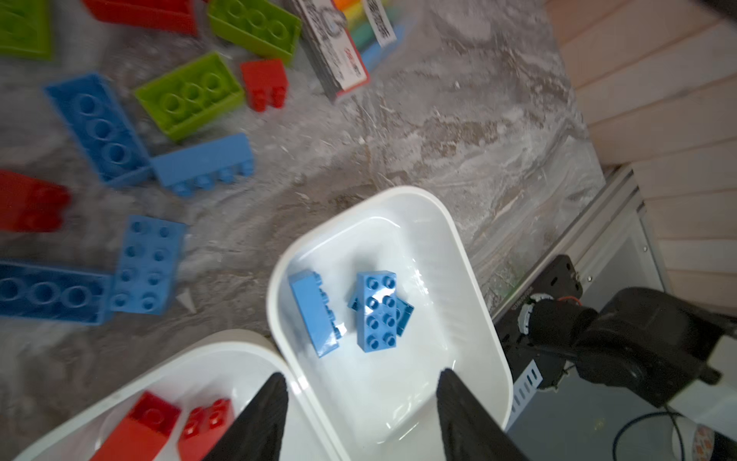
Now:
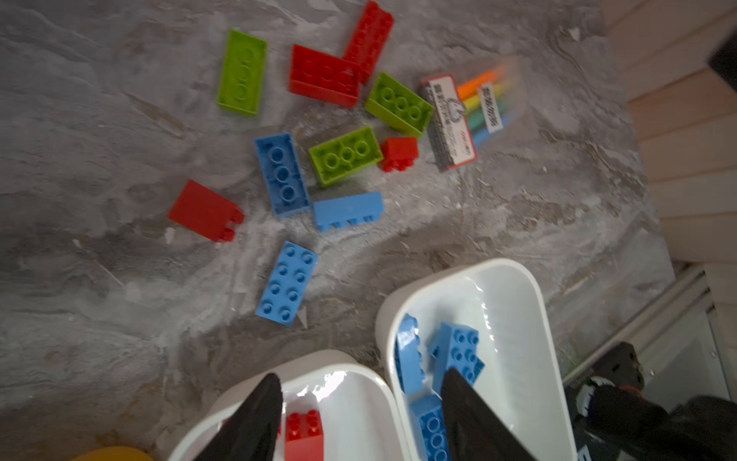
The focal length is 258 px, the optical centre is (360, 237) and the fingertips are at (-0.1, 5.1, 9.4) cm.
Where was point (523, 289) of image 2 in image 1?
[435, 218]
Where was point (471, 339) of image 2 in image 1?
[387, 284]
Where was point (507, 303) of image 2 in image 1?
[423, 237]
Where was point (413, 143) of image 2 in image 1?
[277, 67]
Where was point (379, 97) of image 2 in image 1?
[224, 12]
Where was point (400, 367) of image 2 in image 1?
[308, 330]
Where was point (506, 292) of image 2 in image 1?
[421, 225]
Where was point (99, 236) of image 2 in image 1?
out of view
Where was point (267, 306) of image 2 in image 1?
[119, 297]
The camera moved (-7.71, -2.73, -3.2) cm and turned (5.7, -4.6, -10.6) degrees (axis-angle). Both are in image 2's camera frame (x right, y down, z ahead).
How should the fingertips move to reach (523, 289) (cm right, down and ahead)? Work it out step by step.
Match in image 1: (435, 218)
Lens distortion: small
Without the rotation = (435, 218) rotated by (-5.7, 4.6, 10.6) degrees = (458, 260)
Parallax in x = 458 - 523 = -65 px
Pixels from centre = 458 - 360 = 98 px
Depth = (focal length * move right - pixels from centre * move ahead) / parallax = (258 * (-7.71) - 98 * (-3.2)) / (-65) = (-1989.18 - (-313.6)) / (-65) = -1675.58 / (-65) = 25.8 cm
Right of the camera ≈ 16.4 cm
Down from the camera ≈ 4.8 cm
From the fingertips = (right, down, depth) - fingertips = (16.4, 4.8, 25.8) - (-0.1, 5.1, 9.4) = (16.5, -0.3, 16.4) cm
Is that point where the fingertips would close? no
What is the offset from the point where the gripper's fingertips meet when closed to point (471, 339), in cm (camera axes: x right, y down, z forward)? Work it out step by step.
Match in image 1: (387, 284)
Lens distortion: small
Without the rotation = (387, 284) rotated by (-5.7, 4.6, 10.6) degrees = (397, 318)
Parallax in x = 397 - 471 = -74 px
Pixels from centre = 397 - 360 = 37 px
Depth = (focal length * move right - pixels from centre * move ahead) / parallax = (258 * (-7.71) - 37 * (-3.2)) / (-74) = (-1989.18 - (-118.4)) / (-74) = -1870.78 / (-74) = 25.3 cm
Right of the camera ≈ 10.9 cm
Down from the camera ≈ 9.3 cm
From the fingertips = (right, down, depth) - fingertips = (10.9, 9.3, 25.3) - (-0.1, 5.1, 9.4) = (11.0, 4.2, 15.9) cm
Is that point where the fingertips would close? no
